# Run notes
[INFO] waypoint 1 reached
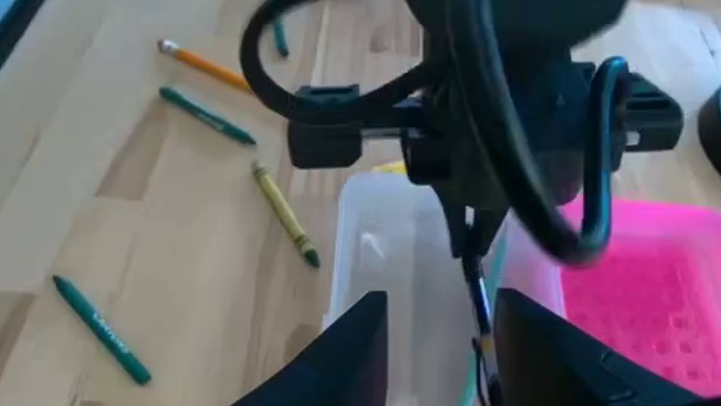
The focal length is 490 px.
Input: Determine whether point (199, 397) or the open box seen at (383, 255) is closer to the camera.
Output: point (199, 397)
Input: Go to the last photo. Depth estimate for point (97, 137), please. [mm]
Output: 352
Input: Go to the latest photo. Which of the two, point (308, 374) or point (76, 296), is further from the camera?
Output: point (76, 296)
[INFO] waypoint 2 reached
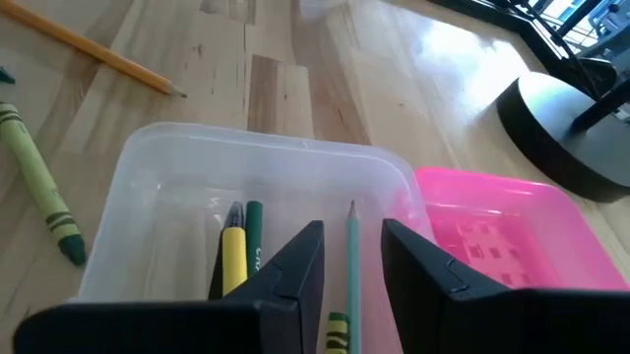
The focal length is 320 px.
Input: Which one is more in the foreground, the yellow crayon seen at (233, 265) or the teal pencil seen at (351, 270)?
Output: yellow crayon
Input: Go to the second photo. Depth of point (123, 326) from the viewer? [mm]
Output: 35
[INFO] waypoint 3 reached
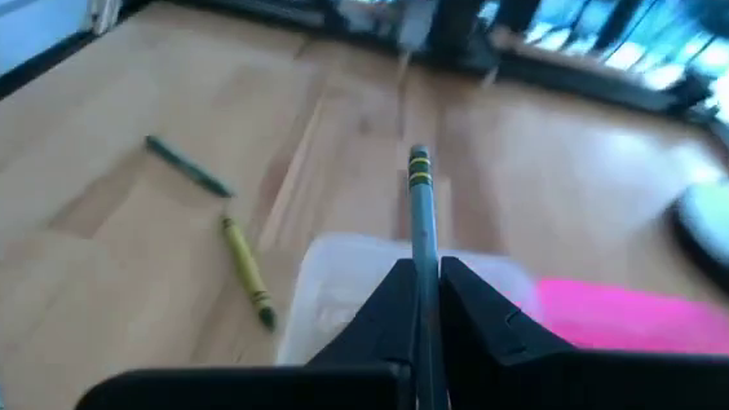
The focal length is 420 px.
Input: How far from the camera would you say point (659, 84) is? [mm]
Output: 559
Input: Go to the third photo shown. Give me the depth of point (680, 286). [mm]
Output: 308
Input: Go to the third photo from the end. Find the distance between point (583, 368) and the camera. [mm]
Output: 64
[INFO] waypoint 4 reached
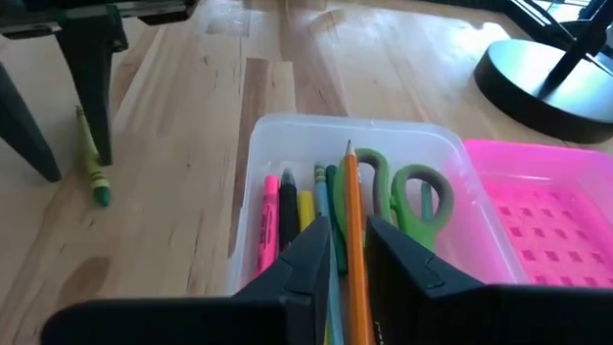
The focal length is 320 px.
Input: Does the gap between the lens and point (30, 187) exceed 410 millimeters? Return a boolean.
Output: False
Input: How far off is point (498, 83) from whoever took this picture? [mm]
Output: 305
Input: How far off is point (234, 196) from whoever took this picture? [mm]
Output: 196
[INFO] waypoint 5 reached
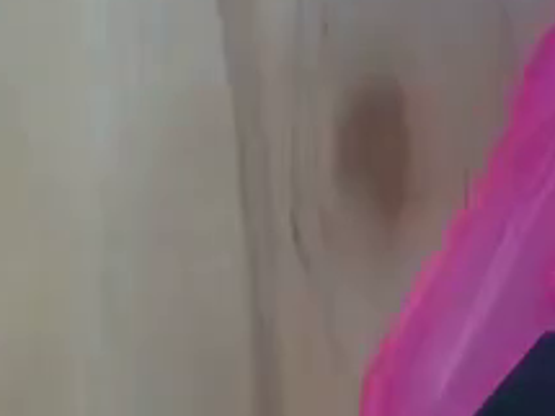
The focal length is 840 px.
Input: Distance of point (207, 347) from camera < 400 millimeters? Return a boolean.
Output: True
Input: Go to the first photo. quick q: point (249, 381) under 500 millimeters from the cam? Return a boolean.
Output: True
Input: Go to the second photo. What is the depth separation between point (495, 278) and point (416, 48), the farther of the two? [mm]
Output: 147
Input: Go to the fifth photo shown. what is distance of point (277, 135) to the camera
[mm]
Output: 167
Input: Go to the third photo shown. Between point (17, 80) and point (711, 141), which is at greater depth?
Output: point (711, 141)
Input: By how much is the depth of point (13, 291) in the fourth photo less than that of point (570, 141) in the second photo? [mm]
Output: 133
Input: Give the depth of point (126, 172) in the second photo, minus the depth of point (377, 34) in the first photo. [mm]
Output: -310
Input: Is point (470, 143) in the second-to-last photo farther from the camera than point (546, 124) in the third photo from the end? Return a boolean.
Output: False
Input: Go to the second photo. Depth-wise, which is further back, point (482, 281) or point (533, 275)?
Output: point (533, 275)
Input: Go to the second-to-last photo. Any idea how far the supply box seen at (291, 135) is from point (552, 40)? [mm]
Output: 427
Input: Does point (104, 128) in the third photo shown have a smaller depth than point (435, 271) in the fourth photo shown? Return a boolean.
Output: False
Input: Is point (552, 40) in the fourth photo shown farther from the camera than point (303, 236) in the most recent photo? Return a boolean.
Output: True
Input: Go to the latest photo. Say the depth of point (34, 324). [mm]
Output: 166
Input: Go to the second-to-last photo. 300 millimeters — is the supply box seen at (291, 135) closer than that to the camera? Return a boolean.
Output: True
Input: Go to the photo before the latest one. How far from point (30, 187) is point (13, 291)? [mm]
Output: 62
